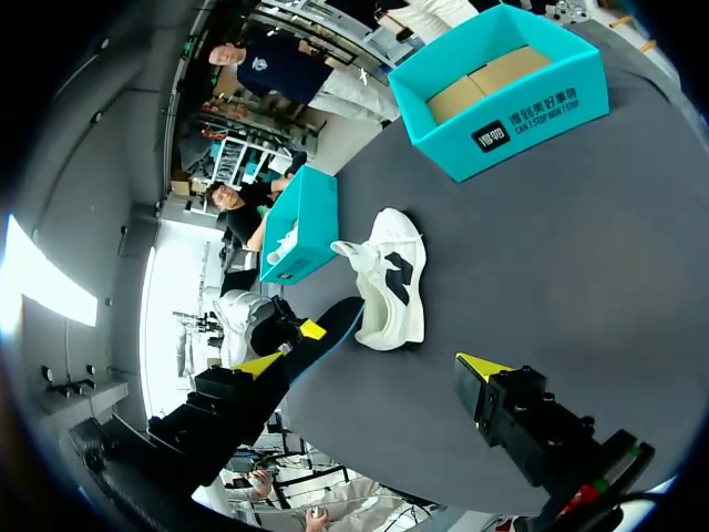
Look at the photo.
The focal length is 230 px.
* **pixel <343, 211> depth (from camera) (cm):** 70.2
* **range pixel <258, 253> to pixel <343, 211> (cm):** 108.3
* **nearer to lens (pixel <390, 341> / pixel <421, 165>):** pixel <390, 341>
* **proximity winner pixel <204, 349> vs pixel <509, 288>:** pixel <509, 288>
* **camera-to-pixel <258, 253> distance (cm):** 151.3
